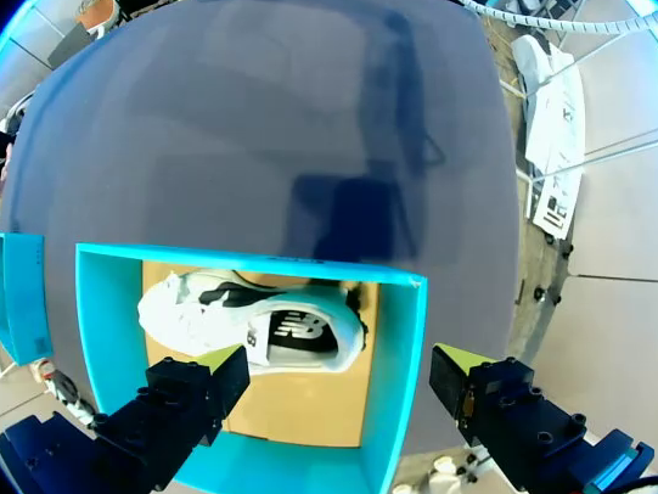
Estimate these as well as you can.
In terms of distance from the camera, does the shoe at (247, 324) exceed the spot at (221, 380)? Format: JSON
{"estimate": true}

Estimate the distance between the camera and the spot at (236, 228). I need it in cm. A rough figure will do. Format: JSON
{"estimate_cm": 33}

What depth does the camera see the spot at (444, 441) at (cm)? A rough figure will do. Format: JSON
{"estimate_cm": 32}

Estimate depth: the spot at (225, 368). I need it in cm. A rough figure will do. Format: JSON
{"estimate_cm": 8}

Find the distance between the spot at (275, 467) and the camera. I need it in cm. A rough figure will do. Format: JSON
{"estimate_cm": 26}

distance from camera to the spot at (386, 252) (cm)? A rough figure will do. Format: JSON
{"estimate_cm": 33}

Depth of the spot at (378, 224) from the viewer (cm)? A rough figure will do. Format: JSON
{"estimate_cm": 34}

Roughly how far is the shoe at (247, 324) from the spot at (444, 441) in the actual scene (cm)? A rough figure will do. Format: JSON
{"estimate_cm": 40}

